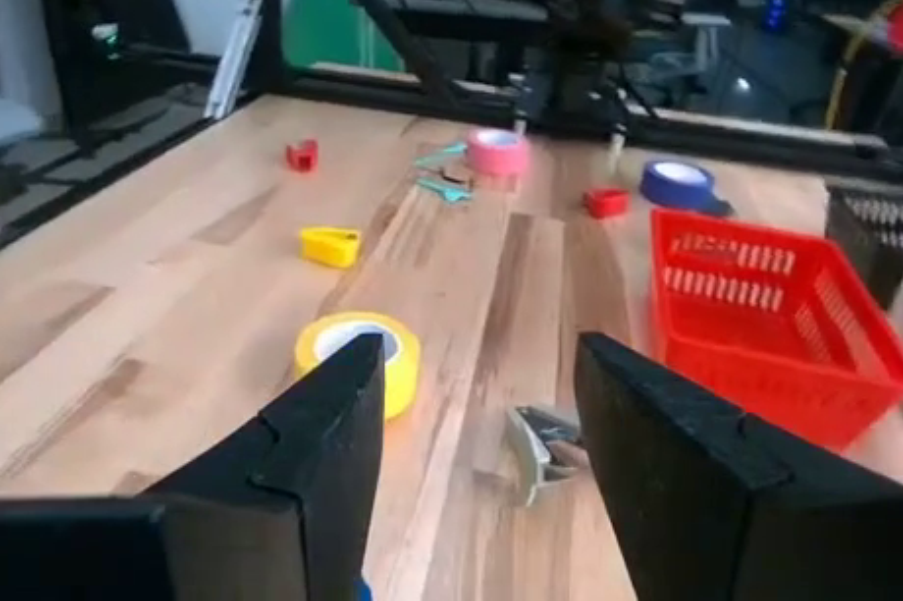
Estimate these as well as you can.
Query: Give the lateral move that would center the gripper on the red basket at (776, 332).
A: right by 20.7 cm
B: left by 20.7 cm
Result: A
Query: So how far away from us is the red basket at (776, 332) in this picture?
A: 25.8 cm
B: 61.5 cm
C: 39.9 cm
D: 16.7 cm
Result: C
